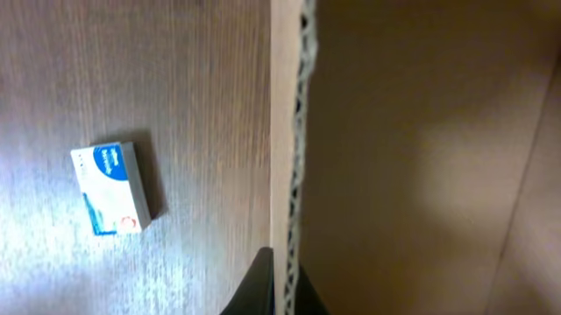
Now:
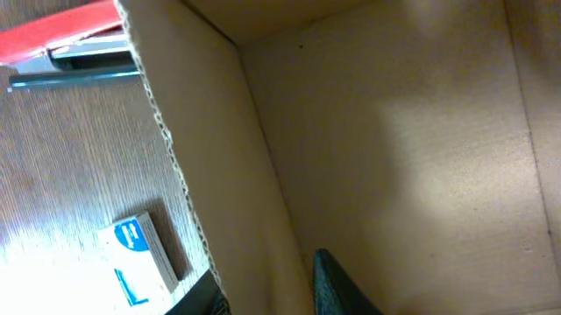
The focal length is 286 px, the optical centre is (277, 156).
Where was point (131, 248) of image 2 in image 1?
[108, 174]
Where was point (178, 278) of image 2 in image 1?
[151, 216]
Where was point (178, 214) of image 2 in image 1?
[165, 153]
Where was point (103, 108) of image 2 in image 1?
[103, 18]
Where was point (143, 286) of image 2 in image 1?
[112, 217]
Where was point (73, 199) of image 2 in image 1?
[47, 112]
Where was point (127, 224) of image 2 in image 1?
[109, 149]
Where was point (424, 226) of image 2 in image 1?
[408, 209]
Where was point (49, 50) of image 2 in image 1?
out of view
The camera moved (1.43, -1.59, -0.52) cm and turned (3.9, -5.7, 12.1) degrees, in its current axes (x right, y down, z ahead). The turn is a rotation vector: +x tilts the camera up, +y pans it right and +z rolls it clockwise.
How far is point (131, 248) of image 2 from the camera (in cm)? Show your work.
Same point in image 1: (108, 174)
Lens distortion: small
Without the rotation = (108, 174) rotated by (-3.9, 5.7, -12.1) degrees = (152, 223)
Parallax in y = 223 - 248 = -25 px
Pixels from centre = 223 - 156 = 67 px
Depth = (focal length * move down - pixels from centre * move ahead) / parallax = (286 * (-1.59) - 67 * (-0.52)) / (-25) = (-454.74 - (-34.84)) / (-25) = -419.9 / (-25) = 16.8 cm
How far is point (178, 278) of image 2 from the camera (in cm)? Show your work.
Same point in image 1: (151, 216)
Lens distortion: small
Without the rotation = (151, 216) rotated by (-3.9, 5.7, -12.1) degrees = (198, 256)
Parallax in y = 256 - 278 = -22 px
Pixels from centre = 256 - 156 = 100 px
Depth = (focal length * move down - pixels from centre * move ahead) / parallax = (286 * (-1.59) - 100 * (-0.52)) / (-22) = (-454.74 - (-52)) / (-22) = -402.74 / (-22) = 18.3 cm
